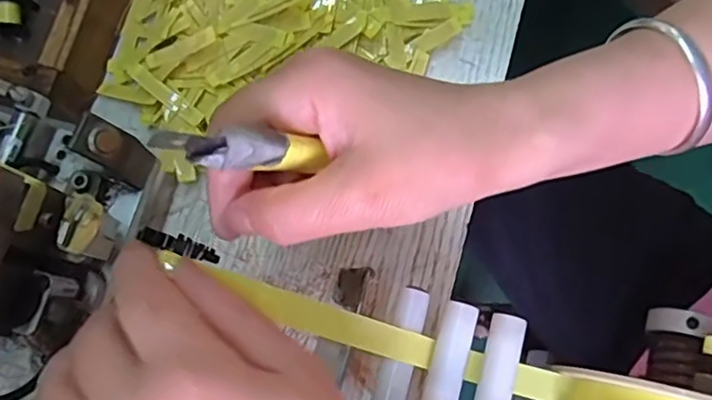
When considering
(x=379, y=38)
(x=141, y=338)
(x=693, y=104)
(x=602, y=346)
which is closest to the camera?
(x=141, y=338)

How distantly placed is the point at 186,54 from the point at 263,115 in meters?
0.15

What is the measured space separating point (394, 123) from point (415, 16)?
16.1cm

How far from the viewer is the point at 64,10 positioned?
0.32 meters

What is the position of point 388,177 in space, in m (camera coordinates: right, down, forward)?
(0.010, -0.007, 0.199)

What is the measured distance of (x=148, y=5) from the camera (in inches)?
13.91

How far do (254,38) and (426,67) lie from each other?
0.309 ft

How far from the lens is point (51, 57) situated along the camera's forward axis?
0.32 m

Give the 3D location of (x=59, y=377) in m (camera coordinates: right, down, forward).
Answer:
(-0.096, 0.058, 0.200)

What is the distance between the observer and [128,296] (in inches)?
7.71

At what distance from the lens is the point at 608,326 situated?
0.51m

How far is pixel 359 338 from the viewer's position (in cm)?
24.5

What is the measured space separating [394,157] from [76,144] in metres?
0.14

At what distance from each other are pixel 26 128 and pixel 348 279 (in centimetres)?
16.3

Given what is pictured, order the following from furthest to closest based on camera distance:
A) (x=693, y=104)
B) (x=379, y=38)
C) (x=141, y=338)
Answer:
(x=379, y=38)
(x=693, y=104)
(x=141, y=338)

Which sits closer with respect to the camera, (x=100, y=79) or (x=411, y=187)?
(x=411, y=187)

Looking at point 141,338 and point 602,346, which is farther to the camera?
point 602,346

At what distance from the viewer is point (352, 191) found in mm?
198

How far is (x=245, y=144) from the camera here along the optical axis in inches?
7.31

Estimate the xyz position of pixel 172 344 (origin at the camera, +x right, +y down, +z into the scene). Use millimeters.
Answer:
(-54, 43, 182)

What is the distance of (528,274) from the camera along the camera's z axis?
1.735 ft

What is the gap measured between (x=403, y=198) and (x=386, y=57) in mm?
157

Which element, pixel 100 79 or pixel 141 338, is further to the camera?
pixel 100 79
